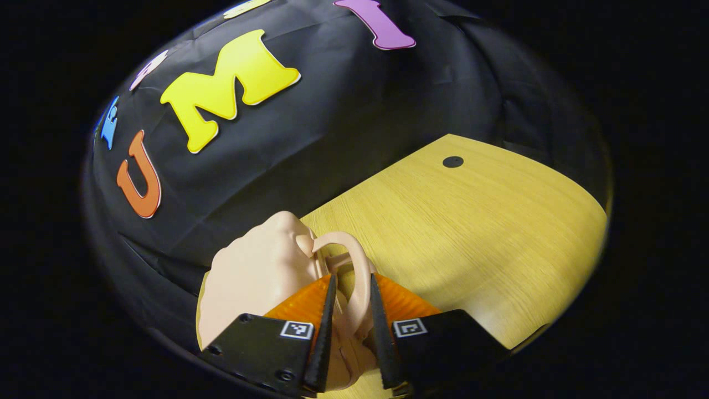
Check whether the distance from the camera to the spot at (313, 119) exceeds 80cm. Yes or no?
No
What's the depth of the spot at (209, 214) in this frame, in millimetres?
370mm
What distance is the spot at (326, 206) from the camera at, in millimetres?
456mm
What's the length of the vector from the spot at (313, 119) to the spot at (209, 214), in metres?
0.402m
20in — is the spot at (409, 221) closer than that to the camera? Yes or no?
Yes
